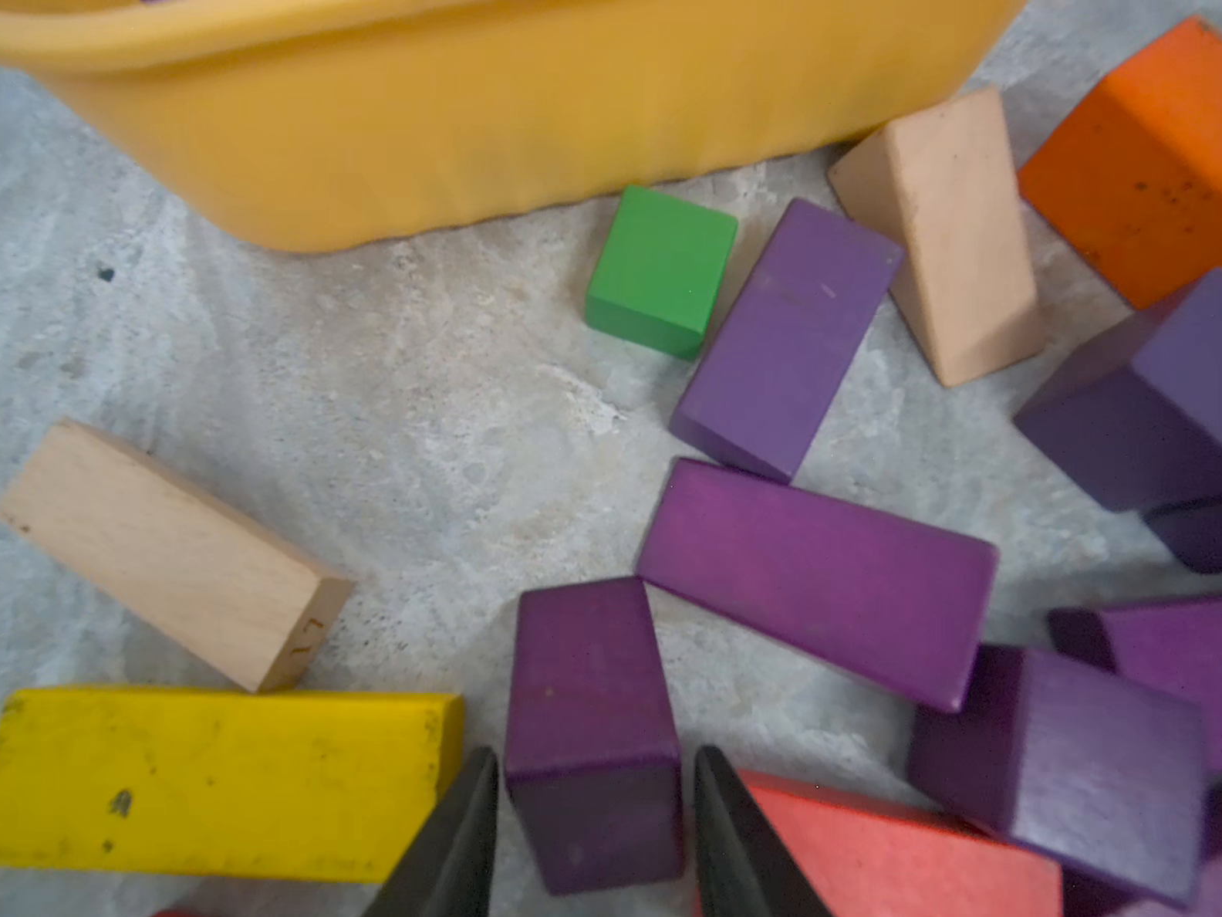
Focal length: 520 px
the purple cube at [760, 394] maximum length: 6.2 centimetres
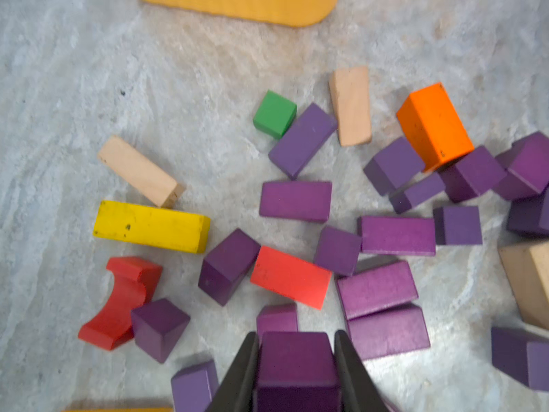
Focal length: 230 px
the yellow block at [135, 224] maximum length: 9.2 centimetres
